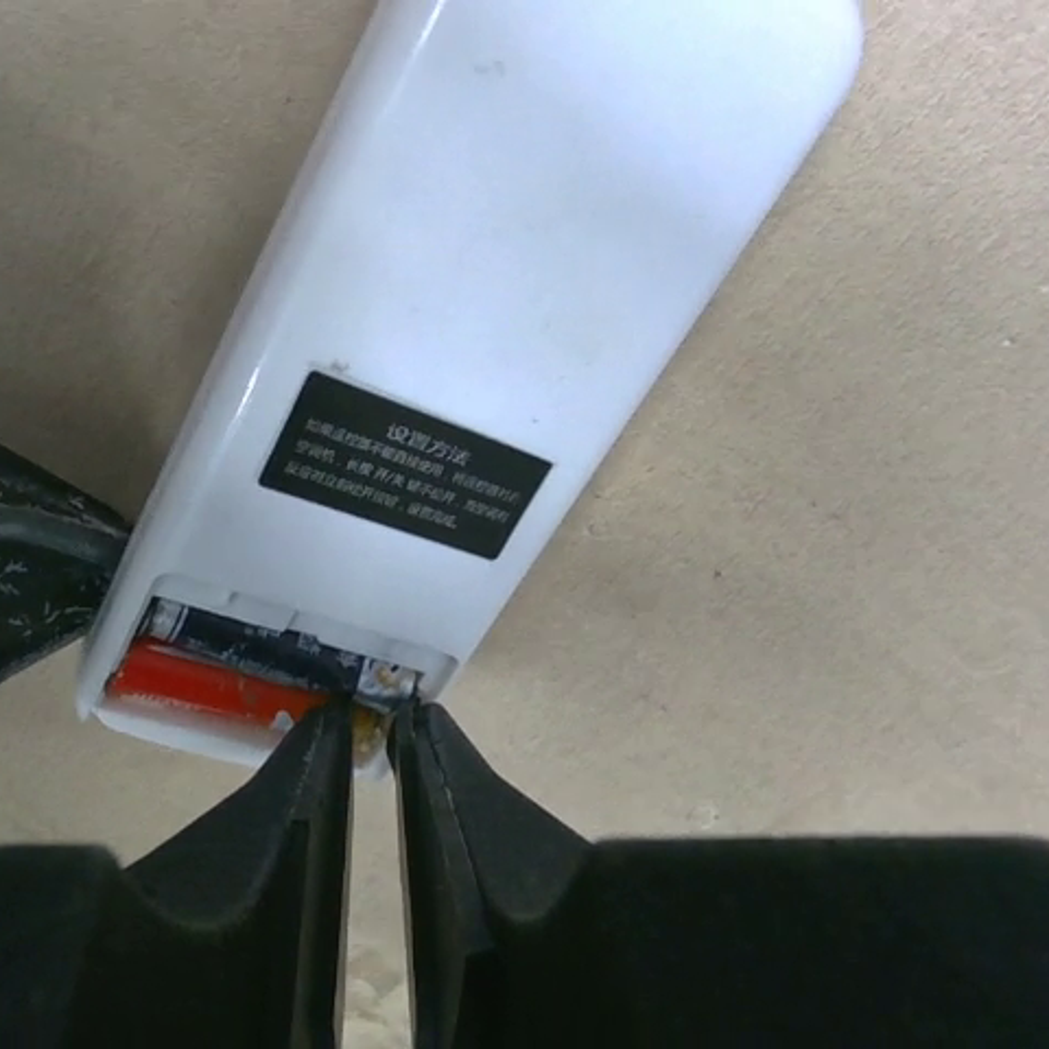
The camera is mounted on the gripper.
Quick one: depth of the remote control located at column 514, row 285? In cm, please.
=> 11.7 centimetres.
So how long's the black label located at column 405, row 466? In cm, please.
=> 3.6 centimetres.
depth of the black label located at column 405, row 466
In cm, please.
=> 12.8 centimetres.
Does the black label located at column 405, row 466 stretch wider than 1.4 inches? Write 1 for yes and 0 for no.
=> 0
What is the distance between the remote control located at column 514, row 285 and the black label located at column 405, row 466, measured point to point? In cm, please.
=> 2.8 centimetres.
